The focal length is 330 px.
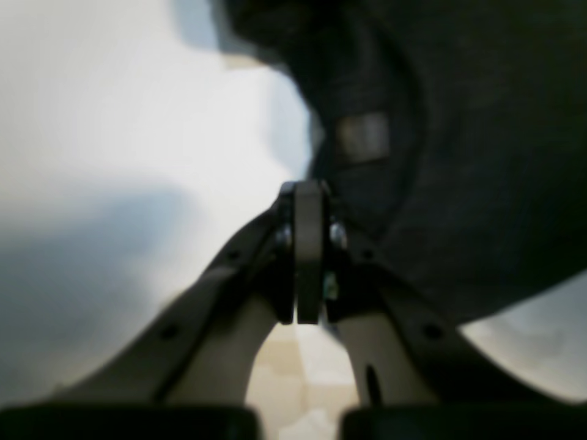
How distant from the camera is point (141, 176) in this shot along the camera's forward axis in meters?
0.153

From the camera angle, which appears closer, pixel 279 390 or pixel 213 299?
pixel 213 299

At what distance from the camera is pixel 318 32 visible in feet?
0.474

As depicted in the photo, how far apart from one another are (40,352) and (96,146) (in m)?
0.104

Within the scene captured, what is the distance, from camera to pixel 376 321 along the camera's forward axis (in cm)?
7.2

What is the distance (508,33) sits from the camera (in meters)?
0.157

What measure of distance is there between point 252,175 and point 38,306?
12.0 cm

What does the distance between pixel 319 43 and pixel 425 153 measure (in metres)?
0.069

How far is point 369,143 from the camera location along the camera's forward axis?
148 millimetres

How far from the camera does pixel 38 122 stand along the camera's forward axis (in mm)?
150

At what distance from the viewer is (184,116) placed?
150 millimetres

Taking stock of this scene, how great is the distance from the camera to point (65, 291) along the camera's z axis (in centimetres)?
16.0

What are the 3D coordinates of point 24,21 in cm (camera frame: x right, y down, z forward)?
(-11.5, -8.5, 14.5)

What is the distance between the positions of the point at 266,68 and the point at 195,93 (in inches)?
1.31

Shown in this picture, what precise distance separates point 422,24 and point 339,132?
0.209 feet

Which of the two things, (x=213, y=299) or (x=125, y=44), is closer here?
(x=213, y=299)

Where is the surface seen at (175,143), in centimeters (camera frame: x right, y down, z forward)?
(-5.3, -3.4, 15.1)

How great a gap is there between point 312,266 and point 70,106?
0.440ft

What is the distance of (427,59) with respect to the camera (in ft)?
0.496

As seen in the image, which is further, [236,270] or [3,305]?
[3,305]

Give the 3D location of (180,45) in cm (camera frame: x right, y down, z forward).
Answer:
(-4.9, -7.6, 14.6)
